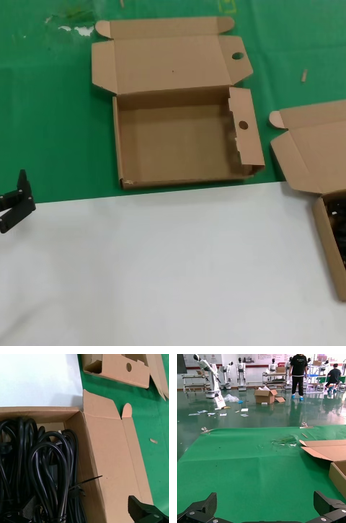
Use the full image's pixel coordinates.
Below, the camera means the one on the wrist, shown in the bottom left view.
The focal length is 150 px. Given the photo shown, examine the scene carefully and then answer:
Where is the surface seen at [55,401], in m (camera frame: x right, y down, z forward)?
(-0.052, -0.066, 0.261)

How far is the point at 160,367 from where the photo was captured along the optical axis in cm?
55.0

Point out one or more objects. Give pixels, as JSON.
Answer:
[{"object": "cords", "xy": [28, 467]}]

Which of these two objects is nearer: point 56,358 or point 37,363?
point 37,363

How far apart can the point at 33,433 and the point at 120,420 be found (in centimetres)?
23.4

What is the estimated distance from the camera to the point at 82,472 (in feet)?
0.788

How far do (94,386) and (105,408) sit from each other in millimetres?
64

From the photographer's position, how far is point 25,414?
0.583ft

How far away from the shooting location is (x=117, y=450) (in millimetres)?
316

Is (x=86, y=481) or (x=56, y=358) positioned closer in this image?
(x=86, y=481)

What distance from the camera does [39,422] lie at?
0.226m

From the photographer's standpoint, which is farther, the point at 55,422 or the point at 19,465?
the point at 55,422

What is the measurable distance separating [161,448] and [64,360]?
375 mm

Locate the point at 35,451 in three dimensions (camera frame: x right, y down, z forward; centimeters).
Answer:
(-5.3, 1.4, 15.3)

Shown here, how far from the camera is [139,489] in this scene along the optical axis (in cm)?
35.2

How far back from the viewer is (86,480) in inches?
9.21

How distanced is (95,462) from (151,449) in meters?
0.267

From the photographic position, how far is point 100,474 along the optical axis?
233 millimetres
